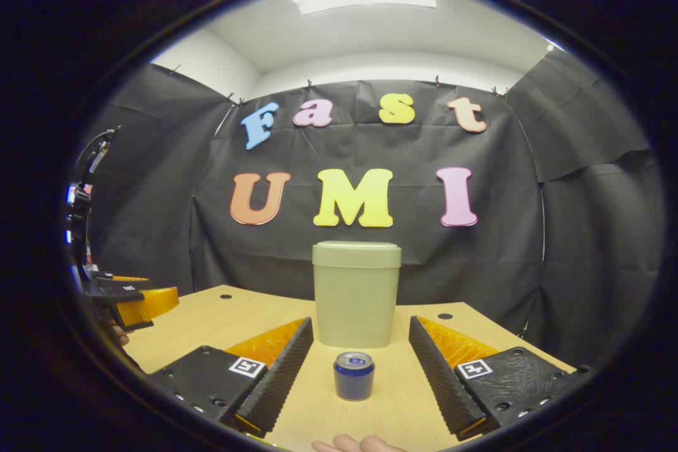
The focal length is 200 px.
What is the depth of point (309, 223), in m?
0.883
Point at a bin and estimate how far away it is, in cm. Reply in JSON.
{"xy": [355, 295], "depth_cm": 42.7}
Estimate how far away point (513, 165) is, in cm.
75.1
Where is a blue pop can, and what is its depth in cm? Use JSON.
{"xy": [355, 375], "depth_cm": 19.8}
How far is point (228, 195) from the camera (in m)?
0.863
